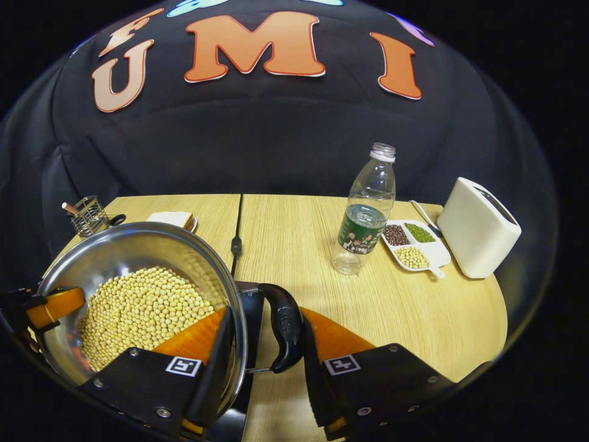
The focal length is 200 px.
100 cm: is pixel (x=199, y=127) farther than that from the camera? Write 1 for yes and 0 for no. 0
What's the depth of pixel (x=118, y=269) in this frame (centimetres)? 17.6 cm.
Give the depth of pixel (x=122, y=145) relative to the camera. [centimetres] 43.0 cm.
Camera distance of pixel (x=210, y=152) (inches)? 21.0 in.
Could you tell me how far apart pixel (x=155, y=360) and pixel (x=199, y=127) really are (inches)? 23.8 in.
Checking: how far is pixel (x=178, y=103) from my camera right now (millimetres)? 414 mm.
